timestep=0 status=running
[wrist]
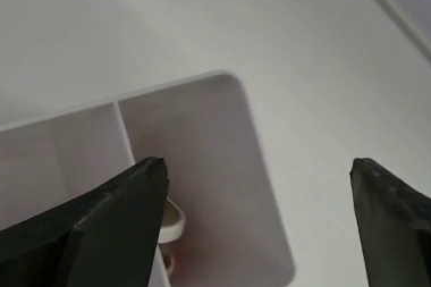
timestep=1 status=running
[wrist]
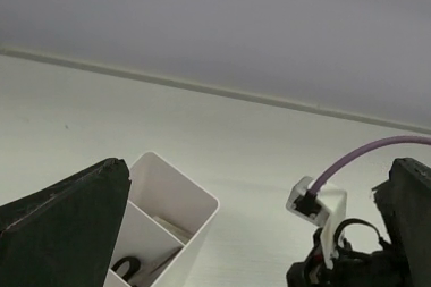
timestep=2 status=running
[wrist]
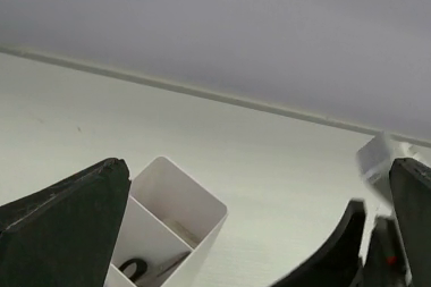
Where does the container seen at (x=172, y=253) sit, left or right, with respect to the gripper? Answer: left
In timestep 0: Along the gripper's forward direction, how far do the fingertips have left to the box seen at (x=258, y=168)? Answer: 2.2 centimeters
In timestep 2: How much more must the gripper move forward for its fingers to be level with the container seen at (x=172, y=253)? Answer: 8.0 centimeters
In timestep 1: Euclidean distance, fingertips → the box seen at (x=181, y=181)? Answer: 30.1 centimeters
